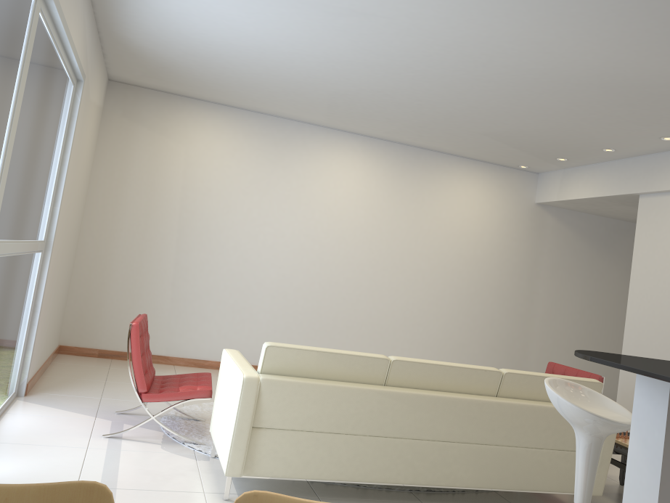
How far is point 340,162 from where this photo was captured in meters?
8.26

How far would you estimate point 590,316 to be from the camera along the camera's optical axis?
9.38 metres

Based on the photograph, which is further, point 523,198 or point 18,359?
point 523,198

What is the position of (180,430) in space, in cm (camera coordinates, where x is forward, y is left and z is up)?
(502, 118, -136)

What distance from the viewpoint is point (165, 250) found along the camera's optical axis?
7.67 metres

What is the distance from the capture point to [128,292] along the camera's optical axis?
7559 mm

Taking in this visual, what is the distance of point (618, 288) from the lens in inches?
374

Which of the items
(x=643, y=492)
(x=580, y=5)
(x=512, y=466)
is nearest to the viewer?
(x=643, y=492)

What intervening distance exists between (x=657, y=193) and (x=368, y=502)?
496 centimetres

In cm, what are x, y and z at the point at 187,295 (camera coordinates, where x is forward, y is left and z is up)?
(775, 176, -52)

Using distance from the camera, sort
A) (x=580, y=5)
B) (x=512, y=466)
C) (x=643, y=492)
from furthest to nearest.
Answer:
(x=512, y=466), (x=580, y=5), (x=643, y=492)

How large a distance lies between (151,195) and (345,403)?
4655 mm

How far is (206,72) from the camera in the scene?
6541mm

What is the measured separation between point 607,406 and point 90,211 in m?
6.01

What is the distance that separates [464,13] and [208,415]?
382cm

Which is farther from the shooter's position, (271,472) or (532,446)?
(532,446)

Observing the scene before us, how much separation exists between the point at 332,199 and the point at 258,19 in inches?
143

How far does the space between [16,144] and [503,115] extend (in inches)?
179

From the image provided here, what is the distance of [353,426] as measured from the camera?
3878 mm

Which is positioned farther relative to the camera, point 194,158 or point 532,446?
point 194,158

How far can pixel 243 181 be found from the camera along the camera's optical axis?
7.91 m

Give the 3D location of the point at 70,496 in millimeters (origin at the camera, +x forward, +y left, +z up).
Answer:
(1330, 531, -492)

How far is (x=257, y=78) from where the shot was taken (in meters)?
6.46
